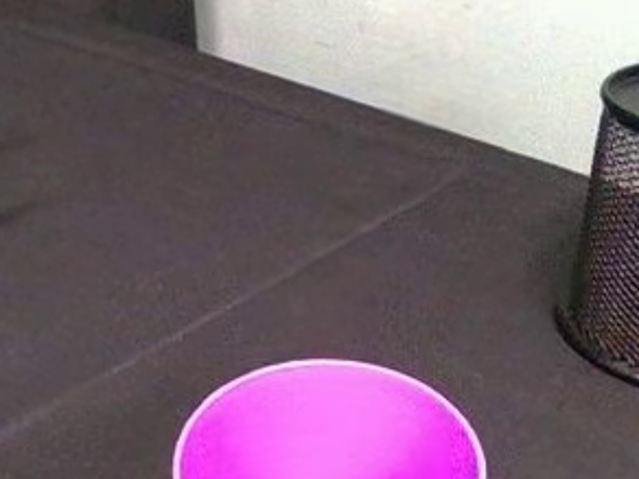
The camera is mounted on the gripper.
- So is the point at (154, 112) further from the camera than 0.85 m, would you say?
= No.
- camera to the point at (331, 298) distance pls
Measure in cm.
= 37.7
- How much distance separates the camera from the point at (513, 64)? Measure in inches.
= 31.7
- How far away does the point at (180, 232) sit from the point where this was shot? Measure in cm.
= 42.5
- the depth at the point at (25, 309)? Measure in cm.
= 36.5
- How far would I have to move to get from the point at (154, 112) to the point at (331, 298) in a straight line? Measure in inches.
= 9.7
